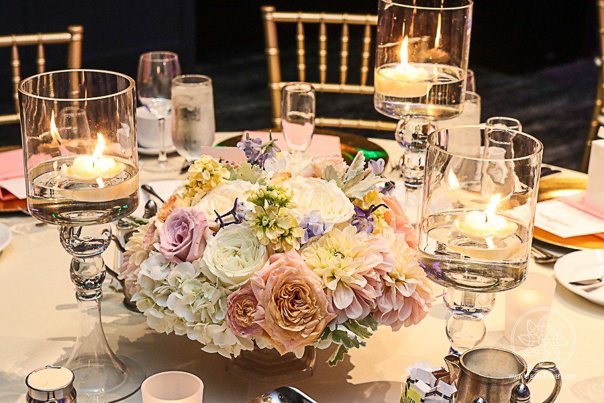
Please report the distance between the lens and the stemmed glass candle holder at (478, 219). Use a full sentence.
In camera coordinates, the stemmed glass candle holder at (478, 219) has a depth of 1.48 m.

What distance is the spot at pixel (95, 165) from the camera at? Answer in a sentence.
The camera's distance to the spot at pixel (95, 165) comes out to 1.51 m.

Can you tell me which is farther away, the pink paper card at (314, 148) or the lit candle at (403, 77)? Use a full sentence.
Of the two, the pink paper card at (314, 148) and the lit candle at (403, 77), the farther is the pink paper card.

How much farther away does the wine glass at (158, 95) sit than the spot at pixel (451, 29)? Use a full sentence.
Along the optical axis, the wine glass at (158, 95) is offset behind the spot at pixel (451, 29) by 0.32 m.

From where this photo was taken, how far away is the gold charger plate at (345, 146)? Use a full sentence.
The image puts the gold charger plate at (345, 146) at a depth of 2.13 m.

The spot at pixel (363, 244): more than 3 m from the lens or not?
No.

